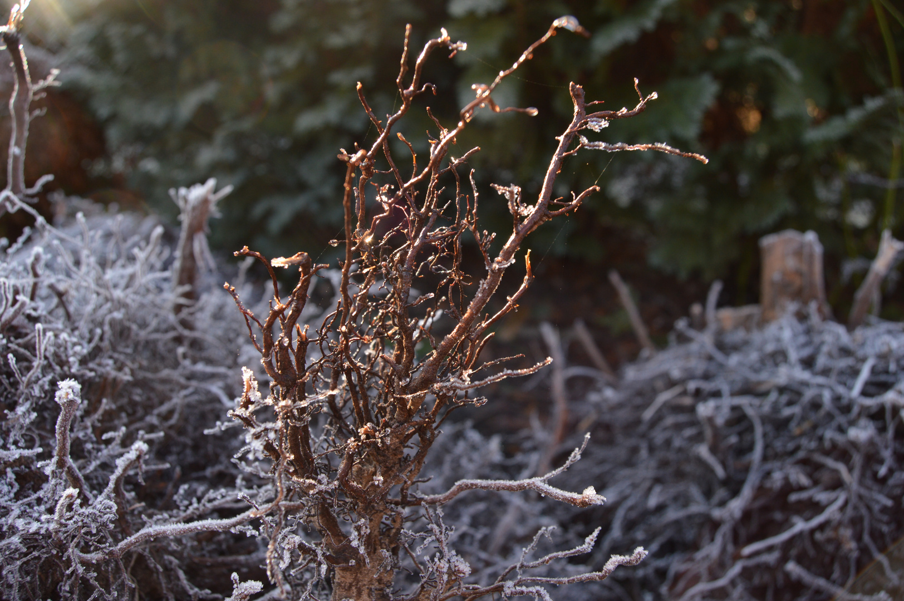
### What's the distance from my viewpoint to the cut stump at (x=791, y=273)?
That's 86 cm.

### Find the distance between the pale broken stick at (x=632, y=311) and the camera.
I'd estimate 93 cm.

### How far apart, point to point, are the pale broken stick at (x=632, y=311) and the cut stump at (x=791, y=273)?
My estimate is 19 cm.

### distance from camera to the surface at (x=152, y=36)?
Roughly 109 cm.

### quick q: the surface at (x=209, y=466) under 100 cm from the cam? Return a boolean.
true

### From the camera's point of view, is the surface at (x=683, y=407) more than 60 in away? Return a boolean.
false

